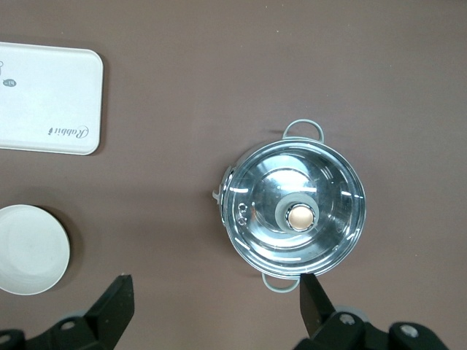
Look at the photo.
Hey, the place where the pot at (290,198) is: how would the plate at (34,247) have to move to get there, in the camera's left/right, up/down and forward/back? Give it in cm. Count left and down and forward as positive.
(-53.2, -12.3, -17.9)

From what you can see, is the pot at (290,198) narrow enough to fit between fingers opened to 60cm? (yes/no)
Yes.

